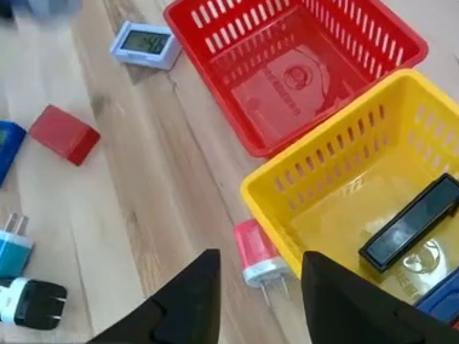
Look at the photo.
up/down in my cam frame to face the small blue block at (447, 301)
A: down
B: up
A
How far is the fingertip position from the black bar at (439, 199)?
A: 7.7 cm
B: 14.0 cm
B
Give me the depth of the red block at (59, 130).
A: 57.3 cm
B: 11.8 cm
C: 33.9 cm
D: 20.0 cm
C
Say whether the yellow basket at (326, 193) is less than 7.3 cm from the pincer tips.
A: Yes
B: No
B
Estimate how much forward motion is left before the fingertips draw level with the small blue block at (447, 301).
A: 2.0 cm
B: 10.1 cm
C: 3.5 cm
D: 5.9 cm
D
